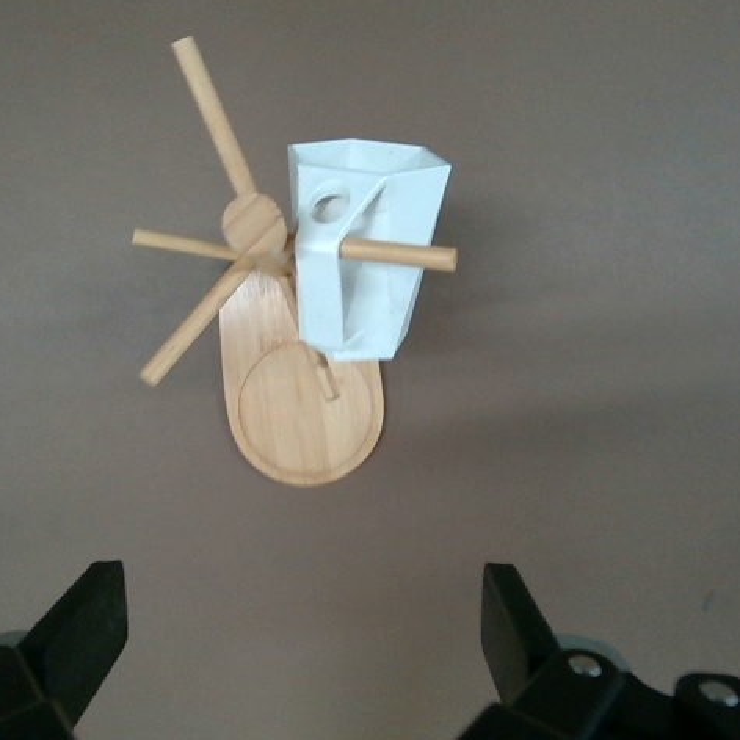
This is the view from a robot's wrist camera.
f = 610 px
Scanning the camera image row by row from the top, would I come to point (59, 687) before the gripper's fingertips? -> No
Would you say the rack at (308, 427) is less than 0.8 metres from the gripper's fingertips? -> Yes
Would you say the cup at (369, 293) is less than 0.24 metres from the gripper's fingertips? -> Yes
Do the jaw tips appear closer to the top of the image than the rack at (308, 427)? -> No
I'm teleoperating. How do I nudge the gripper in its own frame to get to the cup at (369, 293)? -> 0.023 metres right; 0.087 metres up; 0.135 metres forward
